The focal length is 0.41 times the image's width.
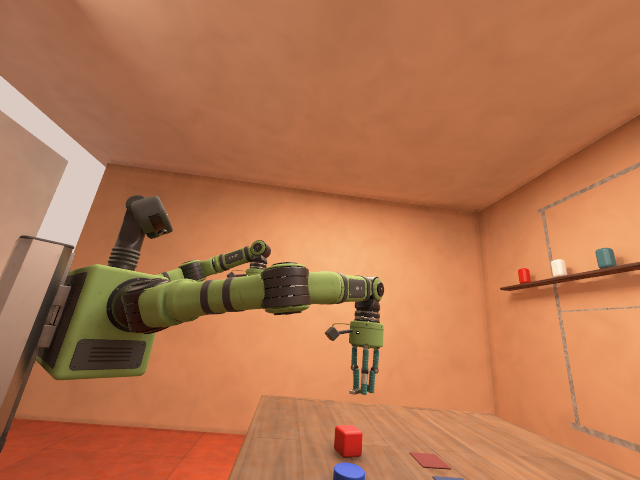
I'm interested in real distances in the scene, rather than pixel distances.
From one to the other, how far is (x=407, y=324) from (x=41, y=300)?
11.367ft

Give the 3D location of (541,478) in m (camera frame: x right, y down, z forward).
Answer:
(0.595, 0.641, 0.749)

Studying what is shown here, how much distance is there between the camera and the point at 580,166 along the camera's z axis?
2.600 m

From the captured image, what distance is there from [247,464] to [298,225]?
3.125 metres

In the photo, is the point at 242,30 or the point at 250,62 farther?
the point at 250,62

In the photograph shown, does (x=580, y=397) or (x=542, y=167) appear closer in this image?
(x=580, y=397)

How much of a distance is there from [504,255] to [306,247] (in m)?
2.450

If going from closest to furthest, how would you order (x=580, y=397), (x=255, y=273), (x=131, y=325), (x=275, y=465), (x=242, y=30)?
(x=131, y=325) → (x=275, y=465) → (x=255, y=273) → (x=242, y=30) → (x=580, y=397)

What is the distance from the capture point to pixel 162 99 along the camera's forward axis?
2.503 metres

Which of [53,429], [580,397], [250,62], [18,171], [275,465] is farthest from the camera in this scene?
[18,171]

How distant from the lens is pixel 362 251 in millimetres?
3690

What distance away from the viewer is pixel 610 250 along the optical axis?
85.02 inches

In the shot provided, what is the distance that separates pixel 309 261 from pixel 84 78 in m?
2.762

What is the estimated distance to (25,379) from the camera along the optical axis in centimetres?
55.8

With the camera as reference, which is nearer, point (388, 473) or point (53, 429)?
point (388, 473)

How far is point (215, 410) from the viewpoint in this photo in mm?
2983

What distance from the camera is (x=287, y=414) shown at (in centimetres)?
108.0

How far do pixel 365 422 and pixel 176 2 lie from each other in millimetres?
2497

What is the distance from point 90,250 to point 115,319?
3585 mm

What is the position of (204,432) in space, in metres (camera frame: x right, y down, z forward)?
(-1.202, 2.002, 2.900)

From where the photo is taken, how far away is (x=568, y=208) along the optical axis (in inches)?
105.02

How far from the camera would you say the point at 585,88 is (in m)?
2.007

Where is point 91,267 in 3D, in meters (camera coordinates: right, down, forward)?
(-0.481, 0.058, 0.586)
